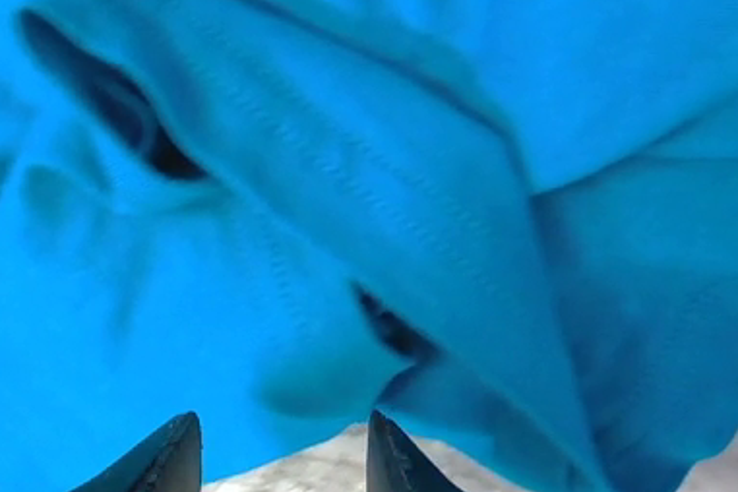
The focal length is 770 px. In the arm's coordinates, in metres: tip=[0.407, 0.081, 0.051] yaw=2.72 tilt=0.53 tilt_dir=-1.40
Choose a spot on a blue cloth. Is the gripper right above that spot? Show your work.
Blue cloth: at (587, 121)
Spot straight below the gripper: (307, 393)
Gap right in the picture: about 0.049 m
Gap up in the picture: about 0.057 m
Picture right, in the arm's axes = (cos(yaw), sin(yaw)) = (cos(2.72), sin(2.72)) = (-0.912, 0.409)
Picture up, in the arm's axes = (-sin(yaw), cos(yaw)) = (-0.409, -0.912)
Move = gap right * picture right + gap up * picture up = 0.049 * (-0.912, 0.409) + 0.057 * (-0.409, -0.912) = (-0.068, -0.032) m
Target = tip + move = (0.407, 0.081) + (-0.068, -0.032) = (0.339, 0.049) m
Distance to move = sqrt((-0.068)^2 + (-0.032)^2) = 0.075 m
Lined up (within 0.02 m)? 0.075 >= 0.02, so no
